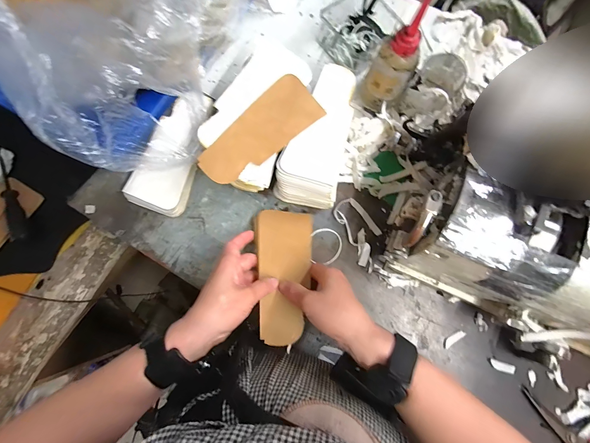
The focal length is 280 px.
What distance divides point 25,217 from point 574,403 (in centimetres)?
83.6

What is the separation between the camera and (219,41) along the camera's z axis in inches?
15.82

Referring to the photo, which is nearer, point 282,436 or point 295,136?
point 282,436

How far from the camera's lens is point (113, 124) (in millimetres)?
293

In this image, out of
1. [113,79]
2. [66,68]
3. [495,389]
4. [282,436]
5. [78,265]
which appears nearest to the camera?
[282,436]

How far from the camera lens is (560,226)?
0.901 ft

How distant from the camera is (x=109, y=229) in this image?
0.40 meters

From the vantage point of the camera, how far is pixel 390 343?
256mm

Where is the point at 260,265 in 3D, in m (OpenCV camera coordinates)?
(-0.044, 0.055, 0.354)

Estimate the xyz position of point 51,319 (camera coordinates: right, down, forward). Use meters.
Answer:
(-0.385, 0.155, 0.442)

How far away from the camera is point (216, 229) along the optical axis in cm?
40.6

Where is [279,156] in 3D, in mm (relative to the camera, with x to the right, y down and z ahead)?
(-21, -85, 363)

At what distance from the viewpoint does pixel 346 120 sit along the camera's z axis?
38.6 centimetres

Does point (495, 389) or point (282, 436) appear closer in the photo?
point (282, 436)

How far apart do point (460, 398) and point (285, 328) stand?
0.18m

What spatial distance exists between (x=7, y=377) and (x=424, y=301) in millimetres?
629

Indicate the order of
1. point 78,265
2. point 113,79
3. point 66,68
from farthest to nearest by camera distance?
point 78,265 → point 66,68 → point 113,79

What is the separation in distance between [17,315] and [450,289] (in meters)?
0.64

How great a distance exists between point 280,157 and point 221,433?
286 mm

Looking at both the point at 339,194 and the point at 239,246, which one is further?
the point at 339,194

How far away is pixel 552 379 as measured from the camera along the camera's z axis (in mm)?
371

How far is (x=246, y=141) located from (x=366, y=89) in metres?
0.21

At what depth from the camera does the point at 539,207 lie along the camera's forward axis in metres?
0.26
